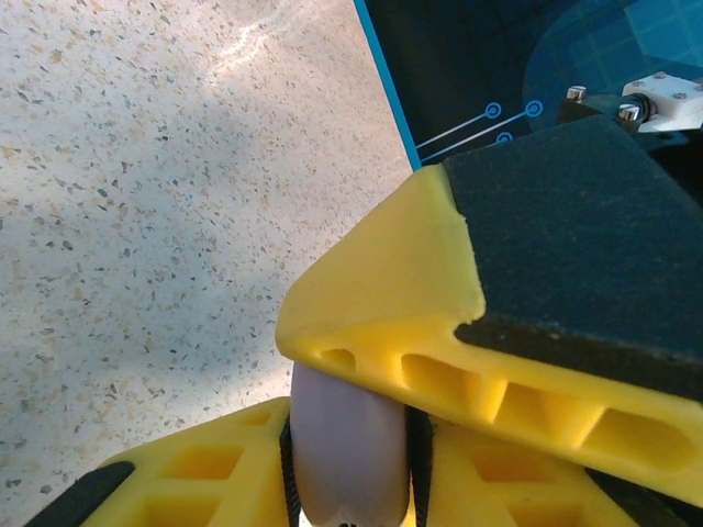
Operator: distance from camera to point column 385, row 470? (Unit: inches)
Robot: Looks like 2.7 in.
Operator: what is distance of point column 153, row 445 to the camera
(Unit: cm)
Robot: Roughly 6.8 cm from the viewpoint.
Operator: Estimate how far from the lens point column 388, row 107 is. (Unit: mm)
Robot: Close to 458 mm.
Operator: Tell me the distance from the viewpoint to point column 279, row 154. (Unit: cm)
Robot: I'd say 24.9 cm.
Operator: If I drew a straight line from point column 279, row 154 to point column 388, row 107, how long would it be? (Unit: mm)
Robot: 247 mm or so.
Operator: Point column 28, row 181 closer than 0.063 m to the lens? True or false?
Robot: false
